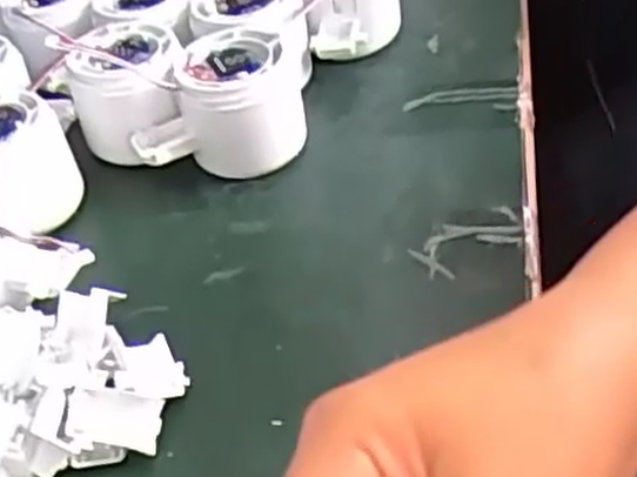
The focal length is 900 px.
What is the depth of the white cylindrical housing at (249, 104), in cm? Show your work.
Edges: (240, 28), (240, 180)
Actual size ~ 7.4 cm
Apparent size = 180 - 28 = 152 px
Distance = focal length * actual size / apparent size = 900 * 7.4 / 152 = 43.8 cm
